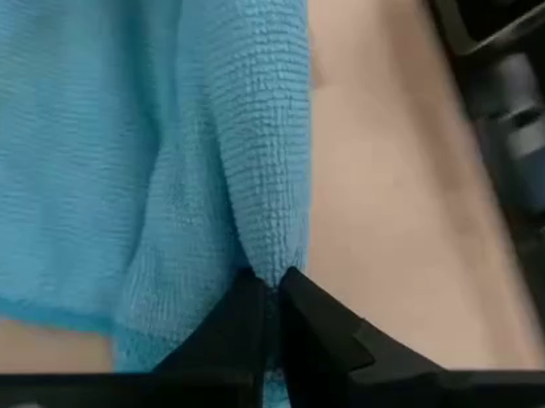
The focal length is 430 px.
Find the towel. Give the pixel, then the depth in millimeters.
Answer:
[263,257], 100 millimeters

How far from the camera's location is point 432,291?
145 mm

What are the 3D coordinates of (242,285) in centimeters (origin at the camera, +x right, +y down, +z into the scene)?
(-0.7, 1.8, 9.3)

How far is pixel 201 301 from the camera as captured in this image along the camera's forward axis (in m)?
0.104

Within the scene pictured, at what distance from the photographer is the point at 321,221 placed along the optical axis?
0.136m

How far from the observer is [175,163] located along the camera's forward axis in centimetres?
10.7

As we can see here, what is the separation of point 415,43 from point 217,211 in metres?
0.110

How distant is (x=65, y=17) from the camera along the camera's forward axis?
11.8 centimetres

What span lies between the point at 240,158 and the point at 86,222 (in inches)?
1.77

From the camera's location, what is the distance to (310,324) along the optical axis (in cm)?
7.4

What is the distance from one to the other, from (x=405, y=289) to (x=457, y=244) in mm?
27

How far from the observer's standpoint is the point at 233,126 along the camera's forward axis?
0.102 meters

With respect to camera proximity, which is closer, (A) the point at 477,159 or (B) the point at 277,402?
(B) the point at 277,402

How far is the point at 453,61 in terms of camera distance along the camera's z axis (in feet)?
0.558

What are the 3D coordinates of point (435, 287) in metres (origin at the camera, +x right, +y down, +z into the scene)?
(0.053, 0.028, 0.146)

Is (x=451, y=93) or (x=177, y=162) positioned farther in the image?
(x=451, y=93)

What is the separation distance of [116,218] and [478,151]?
0.131m
